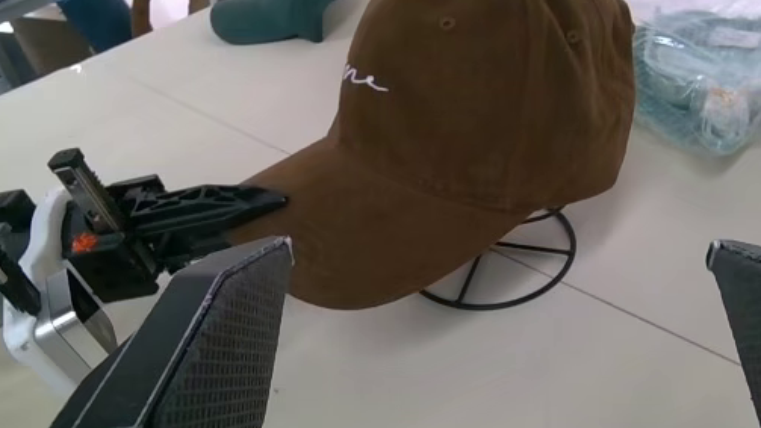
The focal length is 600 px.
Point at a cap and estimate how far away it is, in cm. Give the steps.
Position in the image: (487, 99)
Edges: (344, 70), (547, 208)
Size in pixels = √((547 − 344)² + (208 − 70)²) = 245 px
Real size ≈ 12.7 cm
Depth = focal length × real size ÷ size in pixels = 600 × 12.7 ÷ 245 = 31.1 cm
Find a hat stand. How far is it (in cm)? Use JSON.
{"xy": [537, 292], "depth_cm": 38.1}
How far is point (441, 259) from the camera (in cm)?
29.5
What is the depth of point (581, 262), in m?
0.397
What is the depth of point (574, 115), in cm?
29.9
